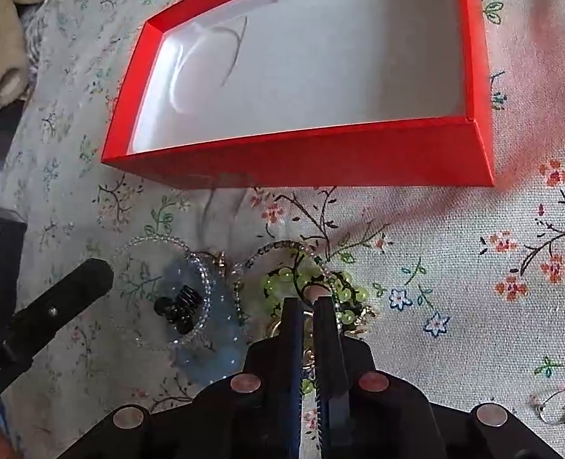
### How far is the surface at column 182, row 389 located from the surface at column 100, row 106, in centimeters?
25.8

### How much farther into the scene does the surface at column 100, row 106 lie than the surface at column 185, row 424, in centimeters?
24.2

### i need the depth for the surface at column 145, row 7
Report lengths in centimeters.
33.3

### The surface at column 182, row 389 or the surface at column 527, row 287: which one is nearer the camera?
surface at column 527, row 287

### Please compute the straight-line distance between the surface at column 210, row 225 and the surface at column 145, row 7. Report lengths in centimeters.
28.6

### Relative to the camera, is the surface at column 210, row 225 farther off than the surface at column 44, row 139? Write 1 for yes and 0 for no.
0

